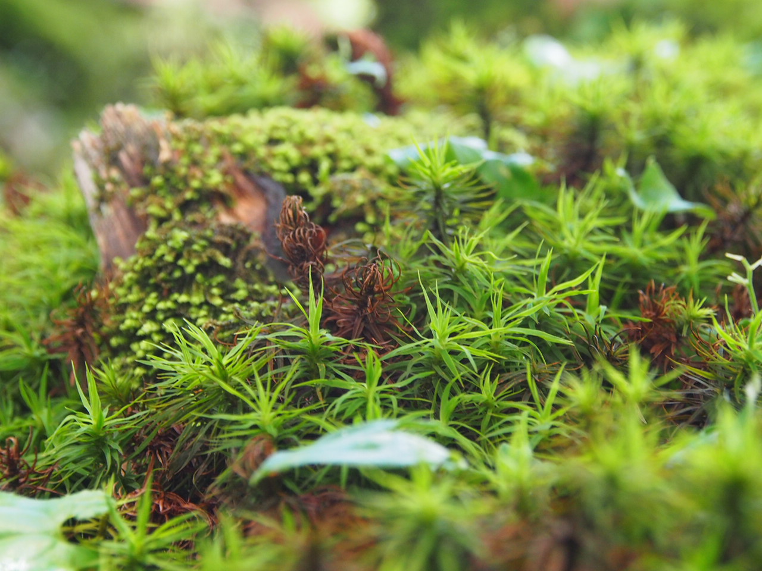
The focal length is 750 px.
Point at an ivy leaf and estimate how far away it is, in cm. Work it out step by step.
Location: (362, 450)
Endpoints: (253, 473), (449, 450)
Size in pixels = sqrt((449 - 253)^2 + (473 - 450)^2) = 197 px
True size: about 3.5 cm
Depth = focal length * true size / size in pixels = 750 * 3.5 / 197 = 13.3 cm
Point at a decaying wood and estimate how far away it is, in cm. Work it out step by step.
Location: (127, 172)
Endpoints: (74, 163), (278, 213)
Size in pixels = sqrt((278 - 74)^2 + (213 - 163)^2) = 210 px
True size: about 5.9 cm
Depth = focal length * true size / size in pixels = 750 * 5.9 / 210 = 21.1 cm
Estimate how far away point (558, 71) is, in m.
0.266
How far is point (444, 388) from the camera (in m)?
0.158
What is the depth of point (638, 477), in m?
0.120
